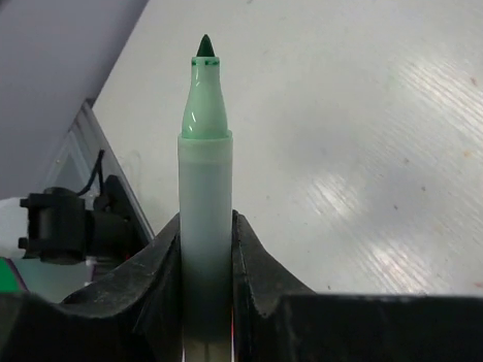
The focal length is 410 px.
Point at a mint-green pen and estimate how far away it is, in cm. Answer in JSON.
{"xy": [206, 138], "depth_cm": 10.4}
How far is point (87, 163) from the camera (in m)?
0.707
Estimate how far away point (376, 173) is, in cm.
34.3
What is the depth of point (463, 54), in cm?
30.9
